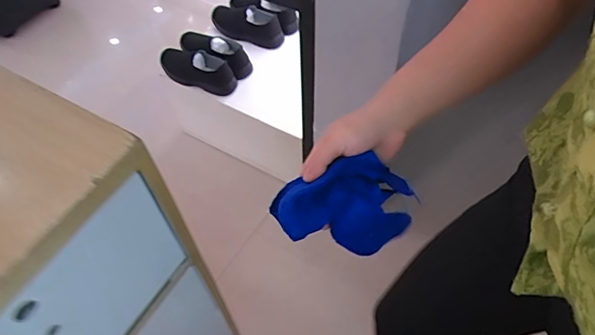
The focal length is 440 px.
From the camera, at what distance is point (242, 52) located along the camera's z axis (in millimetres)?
1466

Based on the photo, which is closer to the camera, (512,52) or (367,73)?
(512,52)

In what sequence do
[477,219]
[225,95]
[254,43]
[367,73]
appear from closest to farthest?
[477,219] → [367,73] → [225,95] → [254,43]

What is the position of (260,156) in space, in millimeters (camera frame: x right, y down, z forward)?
(-137, -39, 1624)

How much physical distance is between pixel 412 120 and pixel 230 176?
1.24 meters

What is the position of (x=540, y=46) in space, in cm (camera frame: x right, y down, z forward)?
(23.3, -11.6, 42.5)

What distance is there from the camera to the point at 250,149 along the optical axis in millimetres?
1616

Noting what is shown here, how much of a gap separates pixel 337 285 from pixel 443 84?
85.0cm

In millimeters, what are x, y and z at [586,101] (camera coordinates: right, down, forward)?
(172, -39, 263)

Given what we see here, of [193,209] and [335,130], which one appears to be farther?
[193,209]

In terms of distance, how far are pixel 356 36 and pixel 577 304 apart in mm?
909

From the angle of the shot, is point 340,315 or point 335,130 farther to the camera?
point 340,315

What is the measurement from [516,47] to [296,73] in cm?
131.9

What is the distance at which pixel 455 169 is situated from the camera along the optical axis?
24.37 inches

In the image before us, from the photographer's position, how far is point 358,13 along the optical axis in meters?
1.05

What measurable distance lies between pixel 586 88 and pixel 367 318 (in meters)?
0.96

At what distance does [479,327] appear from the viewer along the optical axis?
65.9cm

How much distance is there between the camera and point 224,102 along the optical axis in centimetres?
149.7

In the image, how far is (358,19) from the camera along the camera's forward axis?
1.06 meters

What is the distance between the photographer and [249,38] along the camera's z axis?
5.453ft

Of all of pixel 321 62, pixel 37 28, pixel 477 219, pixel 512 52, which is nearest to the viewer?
pixel 512 52

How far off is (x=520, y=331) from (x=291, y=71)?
4.157ft

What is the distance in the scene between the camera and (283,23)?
1.64 m
